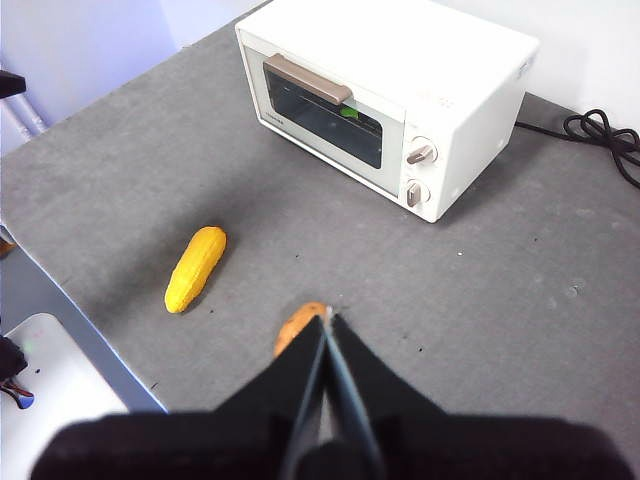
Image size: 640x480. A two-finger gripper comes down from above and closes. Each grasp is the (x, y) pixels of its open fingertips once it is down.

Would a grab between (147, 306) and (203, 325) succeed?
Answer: No

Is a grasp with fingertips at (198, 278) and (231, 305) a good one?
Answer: No

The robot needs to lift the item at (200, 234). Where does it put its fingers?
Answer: [[169, 268], [224, 282]]

